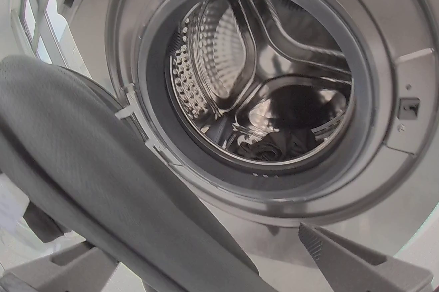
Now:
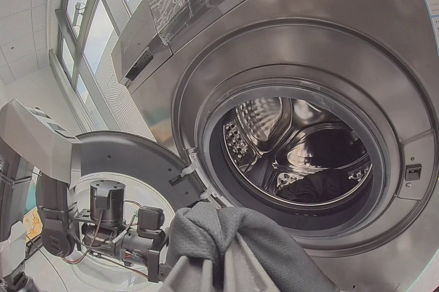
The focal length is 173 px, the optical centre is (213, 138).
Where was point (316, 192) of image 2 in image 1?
[279, 151]
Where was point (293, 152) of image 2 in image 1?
[256, 112]
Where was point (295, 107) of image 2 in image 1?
[260, 58]
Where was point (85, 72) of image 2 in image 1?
[46, 32]
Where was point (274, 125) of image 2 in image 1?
[236, 79]
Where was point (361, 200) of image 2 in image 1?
[334, 154]
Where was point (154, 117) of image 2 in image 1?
[90, 50]
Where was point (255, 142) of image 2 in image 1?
[214, 98]
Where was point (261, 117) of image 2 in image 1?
[222, 68]
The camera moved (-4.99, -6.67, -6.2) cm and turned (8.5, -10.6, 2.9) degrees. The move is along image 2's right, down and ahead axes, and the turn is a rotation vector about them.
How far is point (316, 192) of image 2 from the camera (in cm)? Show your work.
In image 1: (279, 151)
Lens distortion: too large to triangulate
Estimated depth ~ 37.3 cm
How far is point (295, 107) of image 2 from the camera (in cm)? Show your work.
In image 1: (260, 58)
Lens distortion: too large to triangulate
Estimated depth ~ 47.1 cm
